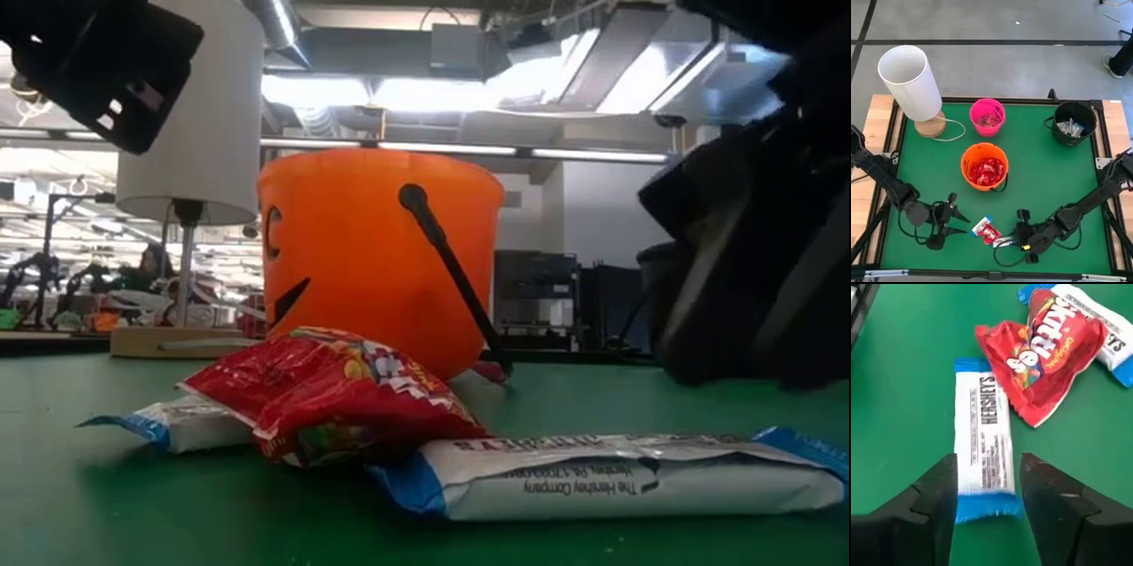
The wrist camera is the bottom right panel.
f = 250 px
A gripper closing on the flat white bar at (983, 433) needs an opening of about 2.9 cm.
